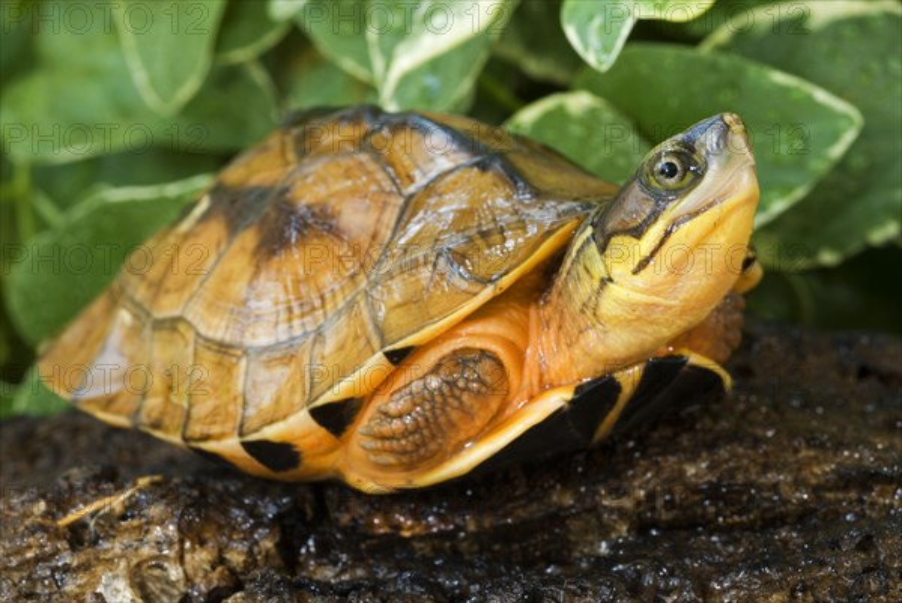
estimated width of the green leaf located at column 746, row 92	0.035 meters.
nearest pick (the turtle, the green leaf located at column 746, row 92)	The turtle.
est. distance the green leaf located at column 746, row 92 to the turtle located at column 418, row 298	0.110 meters.
the turtle shell z distance from camera	0.276 meters.
